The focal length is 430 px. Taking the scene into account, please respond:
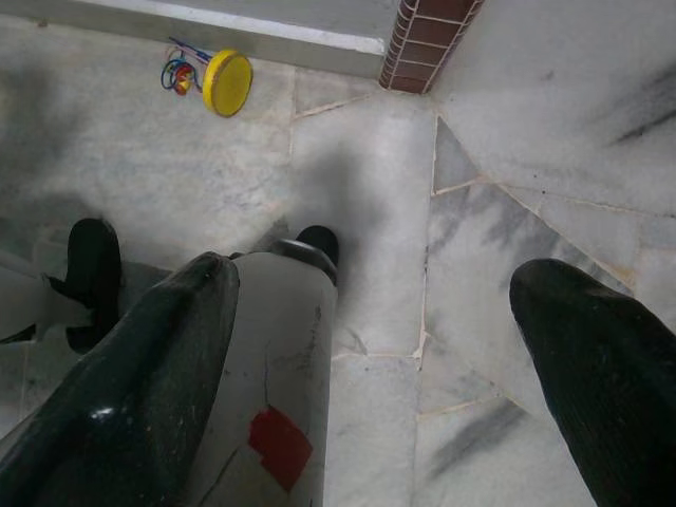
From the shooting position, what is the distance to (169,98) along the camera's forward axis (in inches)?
24.09

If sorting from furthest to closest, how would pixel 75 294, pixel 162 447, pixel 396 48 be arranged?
pixel 75 294 > pixel 396 48 > pixel 162 447

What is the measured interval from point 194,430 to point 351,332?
22.12 inches

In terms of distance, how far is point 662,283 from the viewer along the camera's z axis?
626 mm

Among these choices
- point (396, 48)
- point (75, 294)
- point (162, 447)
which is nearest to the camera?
point (162, 447)

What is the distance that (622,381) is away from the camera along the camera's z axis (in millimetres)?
64

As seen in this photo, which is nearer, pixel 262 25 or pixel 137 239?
pixel 262 25

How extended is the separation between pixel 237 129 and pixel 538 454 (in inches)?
25.98

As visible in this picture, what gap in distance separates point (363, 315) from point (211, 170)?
12.06 inches

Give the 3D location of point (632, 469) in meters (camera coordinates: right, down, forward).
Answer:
(0.044, 0.032, 0.063)

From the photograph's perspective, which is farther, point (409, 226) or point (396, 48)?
point (409, 226)

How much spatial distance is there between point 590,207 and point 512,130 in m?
0.162

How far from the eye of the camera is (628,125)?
610 mm

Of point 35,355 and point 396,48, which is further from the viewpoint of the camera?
point 35,355

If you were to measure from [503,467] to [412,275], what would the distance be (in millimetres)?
324

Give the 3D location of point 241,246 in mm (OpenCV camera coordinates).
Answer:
(-139, -7, 626)

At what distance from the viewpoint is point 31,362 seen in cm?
63.8

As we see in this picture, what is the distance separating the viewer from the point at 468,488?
2.116 ft

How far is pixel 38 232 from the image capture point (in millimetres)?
628

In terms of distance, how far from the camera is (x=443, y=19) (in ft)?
1.295

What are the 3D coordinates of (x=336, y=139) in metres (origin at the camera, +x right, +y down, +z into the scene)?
(0.000, -0.161, 0.616)

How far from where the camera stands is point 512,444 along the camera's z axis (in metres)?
0.641
